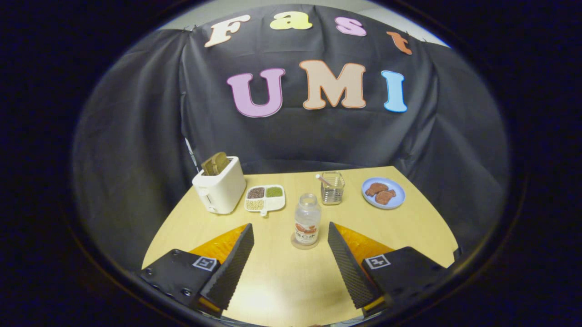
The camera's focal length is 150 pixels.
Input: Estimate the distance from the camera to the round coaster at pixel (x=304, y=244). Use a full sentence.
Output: The depth of the round coaster at pixel (x=304, y=244) is 36.2 centimeters.
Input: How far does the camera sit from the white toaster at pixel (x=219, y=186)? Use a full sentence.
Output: The camera is separated from the white toaster at pixel (x=219, y=186) by 42.4 centimeters.
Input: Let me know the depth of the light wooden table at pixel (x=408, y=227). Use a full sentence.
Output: The distance between the camera and the light wooden table at pixel (x=408, y=227) comes out to 36.8 centimeters.
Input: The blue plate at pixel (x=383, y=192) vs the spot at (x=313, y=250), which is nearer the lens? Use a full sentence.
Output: Between the blue plate at pixel (x=383, y=192) and the spot at (x=313, y=250), the one more in the foreground is the spot at (x=313, y=250).
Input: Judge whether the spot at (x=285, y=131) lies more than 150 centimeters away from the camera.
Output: no
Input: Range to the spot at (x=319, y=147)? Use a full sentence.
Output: The spot at (x=319, y=147) is at a depth of 80.1 centimeters.
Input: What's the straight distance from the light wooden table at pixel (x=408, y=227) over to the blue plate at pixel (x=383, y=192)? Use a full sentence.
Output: The direct distance between the light wooden table at pixel (x=408, y=227) and the blue plate at pixel (x=383, y=192) works out to 20.7 centimeters.
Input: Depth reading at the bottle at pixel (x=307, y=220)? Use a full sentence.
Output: The distance from the camera to the bottle at pixel (x=307, y=220) is 29.9 centimeters.
